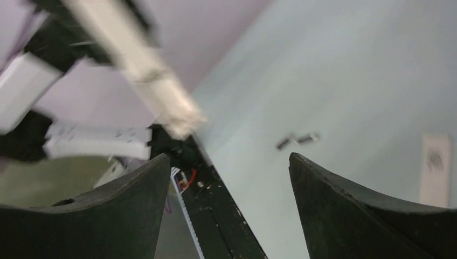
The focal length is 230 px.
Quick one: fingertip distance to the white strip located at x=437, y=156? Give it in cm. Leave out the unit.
34.2

